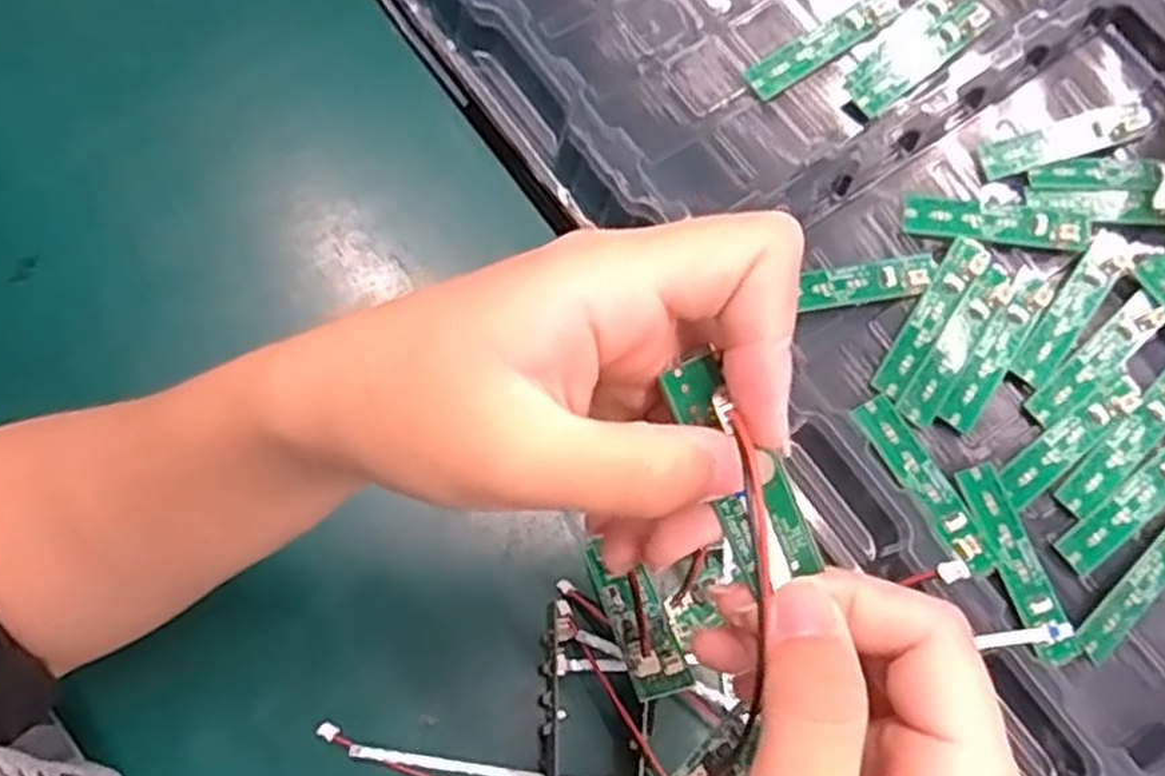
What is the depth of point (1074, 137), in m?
0.39
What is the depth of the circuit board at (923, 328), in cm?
37.1
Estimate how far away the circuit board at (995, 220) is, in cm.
38.1
